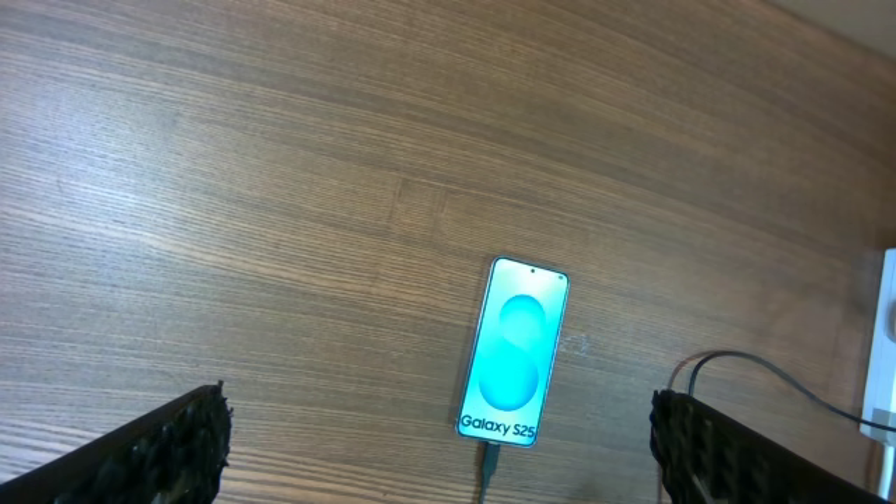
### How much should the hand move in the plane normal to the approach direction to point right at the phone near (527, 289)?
To line the gripper up with the phone near (527, 289) in its own frame, it should move 2.5 in to the right and 4.7 in down.

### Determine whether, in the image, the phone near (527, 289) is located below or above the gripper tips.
In the image, the phone near (527, 289) is above the gripper tips.

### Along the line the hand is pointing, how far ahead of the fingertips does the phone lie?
Ignoring sideways offset, the phone is ahead of the fingertips along the approach axis by 10.0 in.

